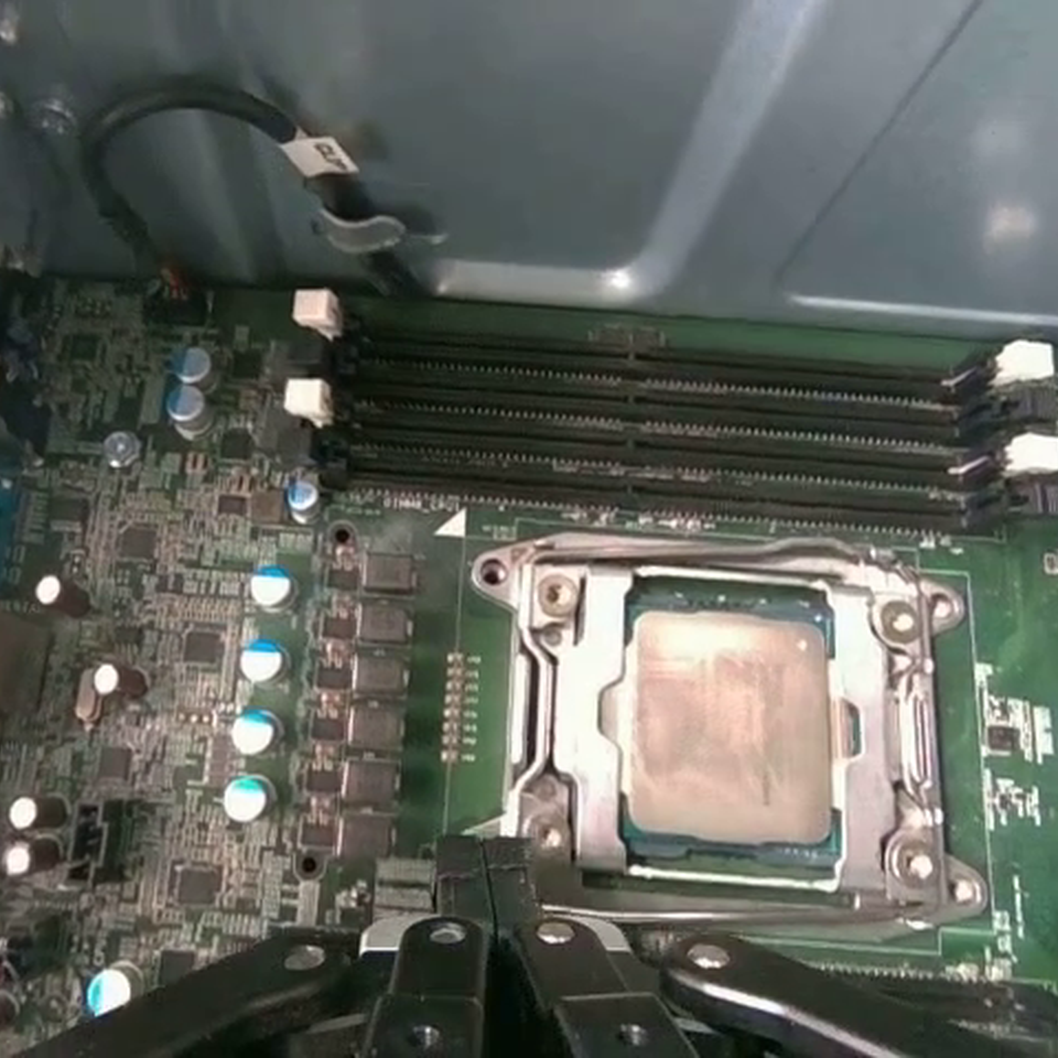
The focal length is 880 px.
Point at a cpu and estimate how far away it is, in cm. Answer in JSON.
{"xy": [728, 715], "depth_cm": 16.8}
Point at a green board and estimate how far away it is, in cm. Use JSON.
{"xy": [168, 640], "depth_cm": 17.9}
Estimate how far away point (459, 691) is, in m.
0.176
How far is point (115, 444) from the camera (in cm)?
18.7
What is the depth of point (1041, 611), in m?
0.182
